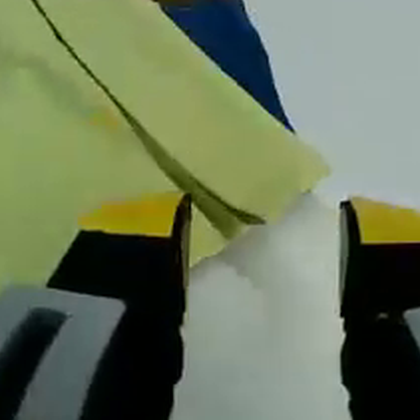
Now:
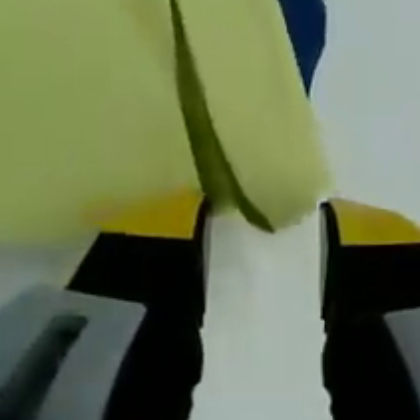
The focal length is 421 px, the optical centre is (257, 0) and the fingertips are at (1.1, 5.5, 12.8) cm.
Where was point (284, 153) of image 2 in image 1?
[263, 165]
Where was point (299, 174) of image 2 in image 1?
[282, 173]
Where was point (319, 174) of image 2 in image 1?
[303, 164]
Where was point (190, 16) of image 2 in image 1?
[134, 108]
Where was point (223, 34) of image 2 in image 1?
[171, 101]
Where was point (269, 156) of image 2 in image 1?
[250, 174]
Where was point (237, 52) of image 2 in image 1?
[188, 106]
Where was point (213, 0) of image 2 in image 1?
[151, 82]
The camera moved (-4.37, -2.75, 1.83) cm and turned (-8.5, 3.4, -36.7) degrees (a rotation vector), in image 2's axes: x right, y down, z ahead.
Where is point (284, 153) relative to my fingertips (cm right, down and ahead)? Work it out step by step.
Match in image 1: (263, 165)
Lens distortion: large, but it has little effect on this depth
Corrected for the turn = (263, 165) rotated by (8.5, -3.4, 36.7) degrees = (162, 66)
Disparity in x = 162 - 284 = -122 px
Pixels from centre = 162 - 257 = -95 px
Depth = (focal length * move right - pixels from centre * move ahead) / disparity = (421 * (-4.37) - (-95) * 1.83) / (-122) = (-1839.77 - (-173.85)) / (-122) = -1665.92 / (-122) = 13.7 cm
Right of the camera ≈ 0.9 cm
Down from the camera ≈ 5.2 cm
Offset = (right, down, depth) - fingertips = (0.9, 5.2, 13.7) - (1.1, 5.5, 12.8) = (-0.2, -0.3, 0.9) cm
Is that point where the fingertips would close? maybe
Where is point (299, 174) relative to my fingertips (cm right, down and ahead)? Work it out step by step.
Match in image 1: (282, 173)
Lens distortion: large, but it has little effect on this depth
Corrected for the turn = (282, 173) rotated by (8.5, -3.4, 36.7) degrees = (173, 82)
Disparity in x = 173 - 299 = -126 px
Pixels from centre = 173 - 257 = -84 px
Depth = (focal length * move right - pixels from centre * move ahead) / disparity = (421 * (-4.37) - (-84) * 1.83) / (-126) = (-1839.77 - (-153.72)) / (-126) = -1686.05 / (-126) = 13.4 cm
Right of the camera ≈ 1.4 cm
Down from the camera ≈ 5.9 cm
Offset = (right, down, depth) - fingertips = (1.4, 5.9, 13.4) - (1.1, 5.5, 12.8) = (0.3, 0.4, 0.6) cm
Is that point where the fingertips would close? maybe
